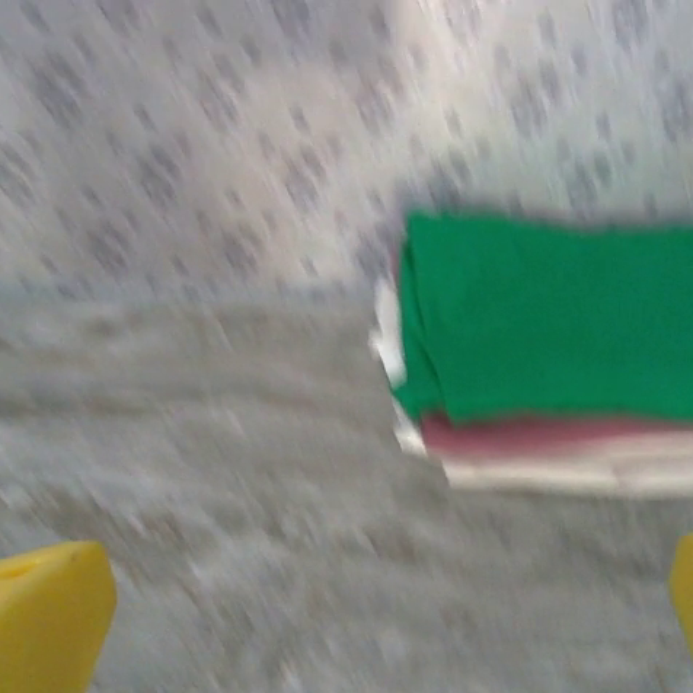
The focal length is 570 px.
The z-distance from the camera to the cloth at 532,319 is 367 mm.
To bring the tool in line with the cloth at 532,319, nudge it right.
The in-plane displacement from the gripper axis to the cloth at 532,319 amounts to 94 mm to the right and 67 mm down.
